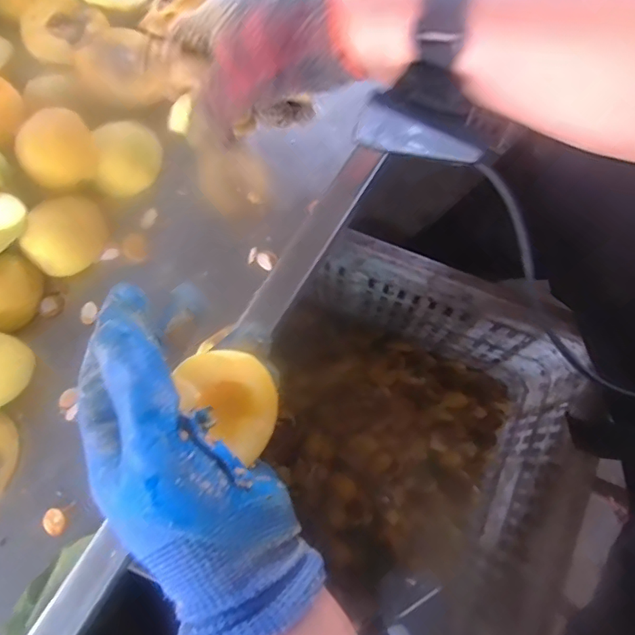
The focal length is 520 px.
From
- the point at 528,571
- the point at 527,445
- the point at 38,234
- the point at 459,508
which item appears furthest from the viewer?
the point at 459,508

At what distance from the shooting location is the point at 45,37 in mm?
400

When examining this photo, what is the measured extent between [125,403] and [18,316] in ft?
0.652

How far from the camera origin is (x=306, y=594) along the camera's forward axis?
0.218 metres

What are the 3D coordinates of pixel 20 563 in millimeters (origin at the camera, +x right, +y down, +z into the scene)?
(-186, 154, 330)

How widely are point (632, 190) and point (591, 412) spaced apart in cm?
17.2

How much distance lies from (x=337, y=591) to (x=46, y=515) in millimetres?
363

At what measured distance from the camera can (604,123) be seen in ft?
0.853

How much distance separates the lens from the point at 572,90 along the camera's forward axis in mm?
253

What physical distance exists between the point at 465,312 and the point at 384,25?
0.334m

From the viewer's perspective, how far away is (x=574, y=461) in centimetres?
47.5

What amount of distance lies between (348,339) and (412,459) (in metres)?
0.182

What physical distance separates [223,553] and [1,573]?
8.35 inches

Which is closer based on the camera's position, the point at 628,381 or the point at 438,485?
the point at 628,381

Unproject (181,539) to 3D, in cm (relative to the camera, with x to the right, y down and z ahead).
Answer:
(-5.2, 8.6, 20.3)

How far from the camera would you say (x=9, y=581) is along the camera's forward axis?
0.328 m

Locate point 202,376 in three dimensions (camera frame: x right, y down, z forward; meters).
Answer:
(-0.054, 0.028, 0.245)

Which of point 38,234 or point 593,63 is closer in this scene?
point 593,63

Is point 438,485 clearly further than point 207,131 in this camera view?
Yes

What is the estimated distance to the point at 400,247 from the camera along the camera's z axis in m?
0.505

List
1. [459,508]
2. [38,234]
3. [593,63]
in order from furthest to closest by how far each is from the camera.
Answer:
[459,508]
[38,234]
[593,63]

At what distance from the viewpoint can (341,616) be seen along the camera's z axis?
0.802 feet

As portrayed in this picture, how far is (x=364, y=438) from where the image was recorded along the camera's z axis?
2.138 feet
